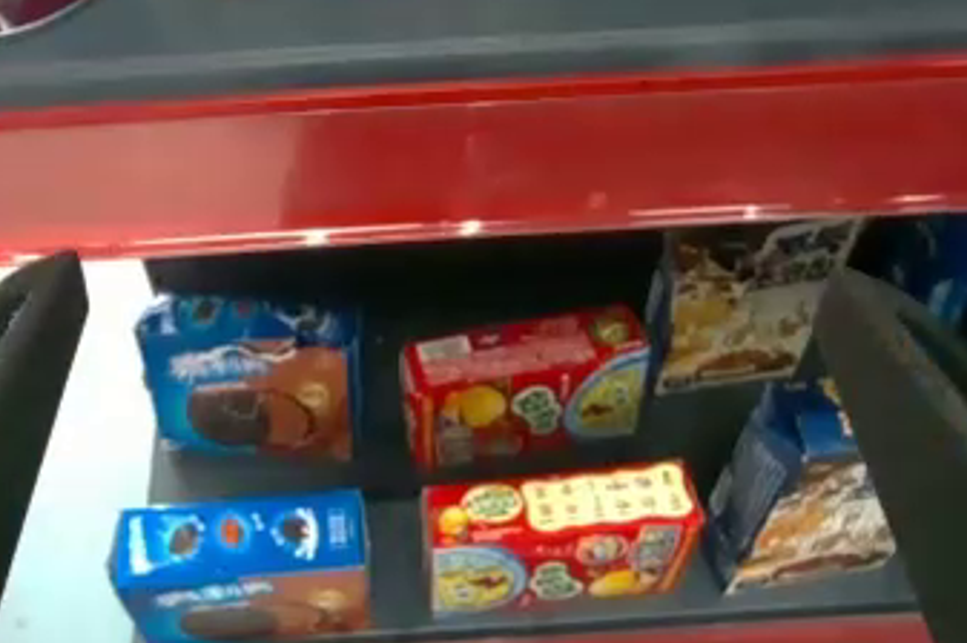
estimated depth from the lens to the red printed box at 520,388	58.2 cm
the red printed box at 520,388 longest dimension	15.2 cm
